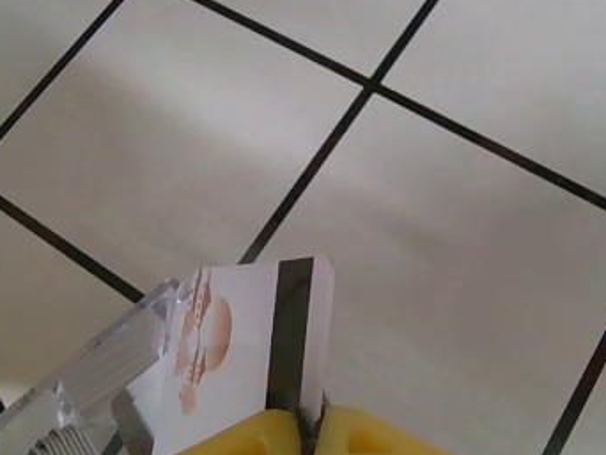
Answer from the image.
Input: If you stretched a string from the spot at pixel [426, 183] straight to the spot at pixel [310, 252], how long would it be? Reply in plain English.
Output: From the spot at pixel [426, 183] to the spot at pixel [310, 252] it is 0.042 m.
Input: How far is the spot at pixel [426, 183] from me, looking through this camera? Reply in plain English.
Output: The picture puts the spot at pixel [426, 183] at a depth of 0.219 m.
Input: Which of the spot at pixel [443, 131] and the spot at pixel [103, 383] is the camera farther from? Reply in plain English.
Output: Given the spot at pixel [443, 131] and the spot at pixel [103, 383], the farther one from the lens is the spot at pixel [443, 131].
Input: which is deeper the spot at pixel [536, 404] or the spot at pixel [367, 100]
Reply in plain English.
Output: From the camera's viewpoint, the farther of the spot at pixel [536, 404] and the spot at pixel [367, 100] is the spot at pixel [367, 100].
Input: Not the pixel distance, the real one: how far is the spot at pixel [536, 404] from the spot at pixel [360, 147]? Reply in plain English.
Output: The direct distance between the spot at pixel [536, 404] and the spot at pixel [360, 147] works out to 0.092 m.
